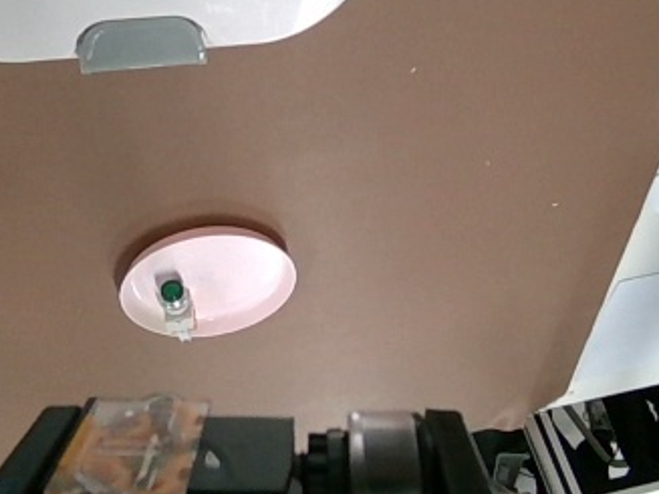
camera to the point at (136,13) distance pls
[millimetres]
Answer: Somewhere near 371mm.
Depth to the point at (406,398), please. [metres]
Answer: 1.194m.
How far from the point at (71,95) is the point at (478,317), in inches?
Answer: It comes to 25.0in.
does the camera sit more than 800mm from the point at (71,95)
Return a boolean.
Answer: false
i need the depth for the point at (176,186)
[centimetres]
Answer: About 70.3cm from the camera.
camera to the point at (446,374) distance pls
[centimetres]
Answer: Somewhere near 116.0cm.
